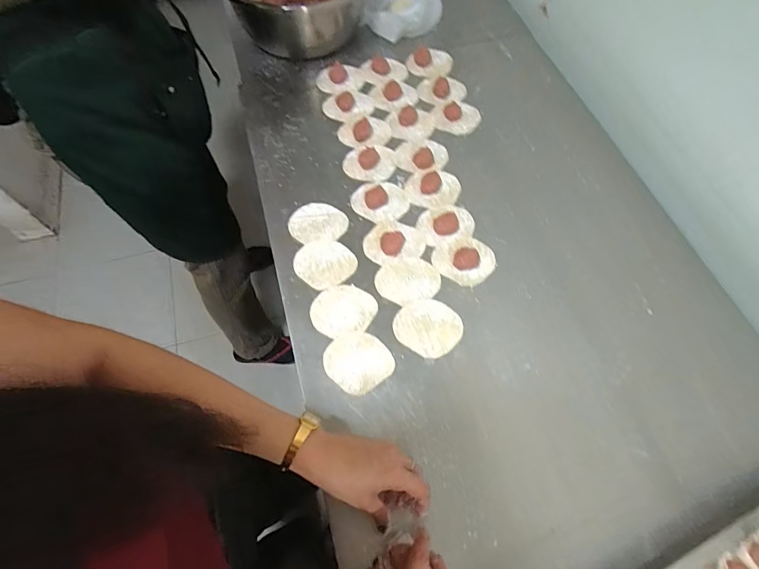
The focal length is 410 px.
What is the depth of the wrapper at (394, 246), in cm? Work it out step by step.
Edge pixels: (362, 244), (426, 244)
Real span ≈ 9.5 cm
Apparent span = 426 - 362 = 64 px
Distance = focal length · real span / apparent span = 410 · 9.5 / 64 = 60.9 cm
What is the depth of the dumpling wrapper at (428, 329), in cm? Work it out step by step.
Edge pixels: (392, 328), (464, 328)
Real span ≈ 9.6 cm
Apparent span = 464 - 392 = 72 px
Distance = focal length · real span / apparent span = 410 · 9.6 / 72 = 54.7 cm
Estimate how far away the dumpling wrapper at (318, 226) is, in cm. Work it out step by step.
Edge pixels: (287, 226), (348, 218)
Real span ≈ 9.4 cm
Apparent span = √((348 - 287)² + (226 - 218)²) = 62 px
Distance = focal length · real span / apparent span = 410 · 9.4 / 62 = 62.2 cm
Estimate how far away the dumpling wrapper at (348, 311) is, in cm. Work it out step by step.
Edge pixels: (309, 310), (378, 310)
Real span ≈ 9.4 cm
Apparent span = 378 - 309 = 69 px
Distance = focal length · real span / apparent span = 410 · 9.4 / 69 = 55.9 cm
